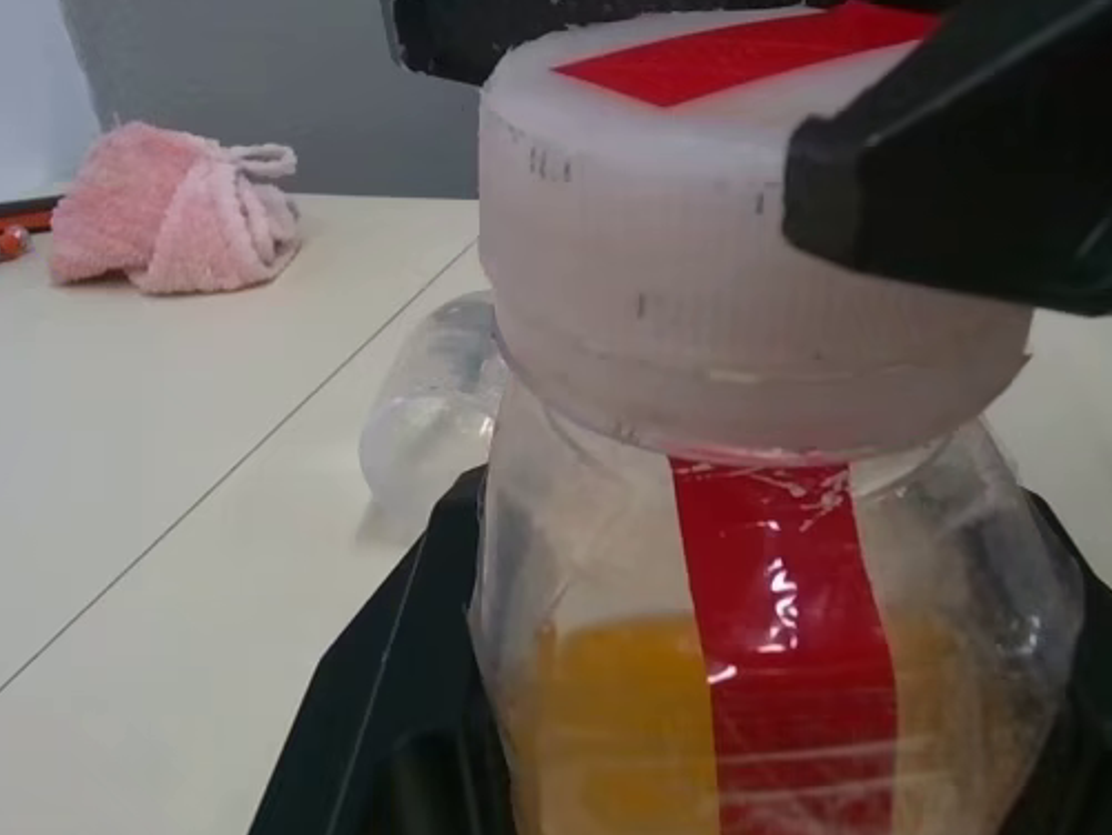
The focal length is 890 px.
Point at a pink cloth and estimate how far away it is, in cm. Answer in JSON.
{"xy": [163, 207], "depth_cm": 48.8}
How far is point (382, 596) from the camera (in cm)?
6.9
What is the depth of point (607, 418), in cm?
6.0
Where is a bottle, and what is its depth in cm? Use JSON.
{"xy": [813, 705], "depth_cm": 5.6}
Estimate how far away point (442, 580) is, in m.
0.069
